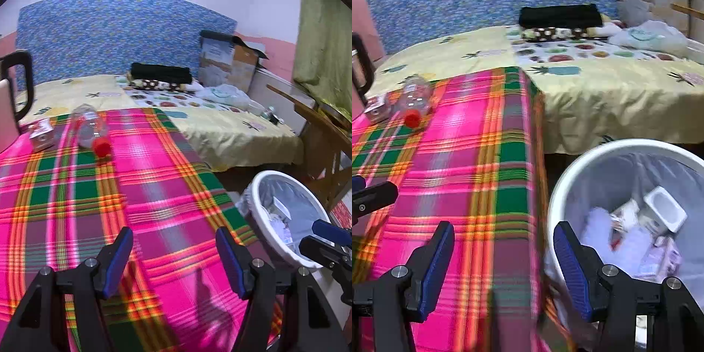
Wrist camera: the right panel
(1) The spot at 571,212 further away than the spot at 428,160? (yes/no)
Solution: No
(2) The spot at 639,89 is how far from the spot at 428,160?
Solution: Somewhere around 571 mm.
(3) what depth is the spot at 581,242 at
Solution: It's about 247 mm away.
